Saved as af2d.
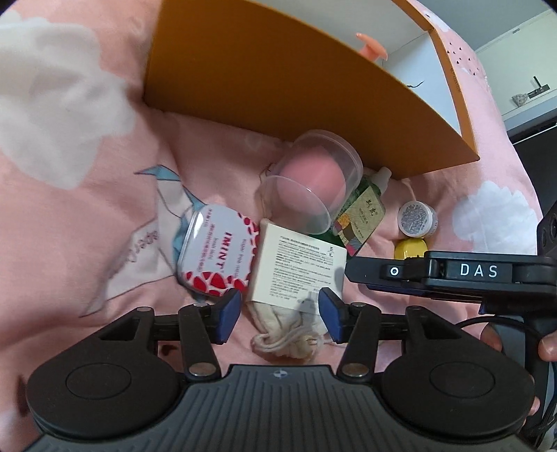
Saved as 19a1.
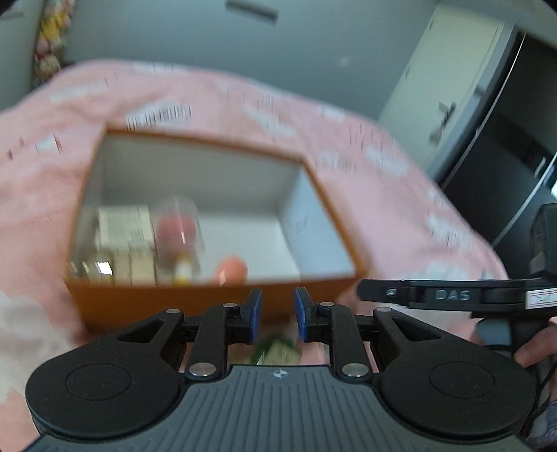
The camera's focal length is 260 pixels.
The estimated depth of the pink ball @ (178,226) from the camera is 28.8 centimetres.
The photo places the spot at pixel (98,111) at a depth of 44.5 centimetres.
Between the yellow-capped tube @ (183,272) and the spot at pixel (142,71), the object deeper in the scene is the spot at pixel (142,71).
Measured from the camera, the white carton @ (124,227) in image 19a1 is 26.8 centimetres away.
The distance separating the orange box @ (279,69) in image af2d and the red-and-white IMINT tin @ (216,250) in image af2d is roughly 12.4 centimetres.
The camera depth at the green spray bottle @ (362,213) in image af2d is 22.5 centimetres.
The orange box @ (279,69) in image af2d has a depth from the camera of 13.4 centimetres.
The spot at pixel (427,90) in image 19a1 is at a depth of 189.7 centimetres.
